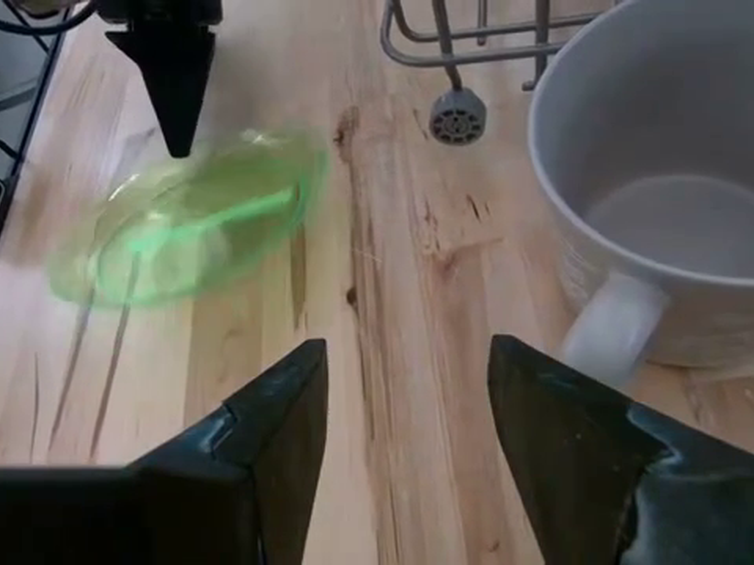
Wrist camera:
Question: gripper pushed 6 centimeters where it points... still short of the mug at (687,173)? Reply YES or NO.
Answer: YES

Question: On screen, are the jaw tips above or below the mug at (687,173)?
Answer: below

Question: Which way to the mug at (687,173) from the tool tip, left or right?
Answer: right

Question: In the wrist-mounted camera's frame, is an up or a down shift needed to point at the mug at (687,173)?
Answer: up

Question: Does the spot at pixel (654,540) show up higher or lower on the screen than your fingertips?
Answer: lower

